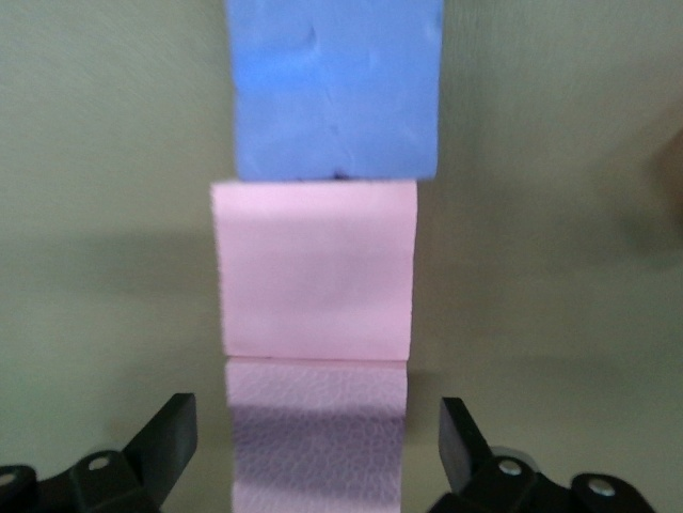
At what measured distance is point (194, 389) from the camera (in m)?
0.211

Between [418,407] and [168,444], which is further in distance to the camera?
[418,407]

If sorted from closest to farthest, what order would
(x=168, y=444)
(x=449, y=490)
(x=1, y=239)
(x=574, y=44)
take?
1. (x=168, y=444)
2. (x=574, y=44)
3. (x=1, y=239)
4. (x=449, y=490)

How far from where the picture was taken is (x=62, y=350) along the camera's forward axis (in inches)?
8.23

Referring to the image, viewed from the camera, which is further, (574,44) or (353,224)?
(574,44)

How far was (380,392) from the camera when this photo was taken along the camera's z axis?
140 mm

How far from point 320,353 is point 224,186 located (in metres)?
0.063

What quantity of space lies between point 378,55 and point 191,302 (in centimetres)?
13.8

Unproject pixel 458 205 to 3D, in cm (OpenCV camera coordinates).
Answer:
(4.9, -2.4, 17.8)

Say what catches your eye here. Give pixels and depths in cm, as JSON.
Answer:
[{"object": "purple block", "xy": [336, 96], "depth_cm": 12.9}]

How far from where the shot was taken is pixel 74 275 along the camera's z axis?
197 millimetres

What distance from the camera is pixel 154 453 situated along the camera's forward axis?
0.386 feet

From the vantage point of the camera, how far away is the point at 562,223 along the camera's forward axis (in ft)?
0.581

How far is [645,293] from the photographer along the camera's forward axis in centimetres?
18.4

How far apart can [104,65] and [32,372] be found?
15.9cm

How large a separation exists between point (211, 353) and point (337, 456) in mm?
88

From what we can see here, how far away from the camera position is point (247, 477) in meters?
0.154

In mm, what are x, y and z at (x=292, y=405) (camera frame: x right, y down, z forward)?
(-18, 50, 144)
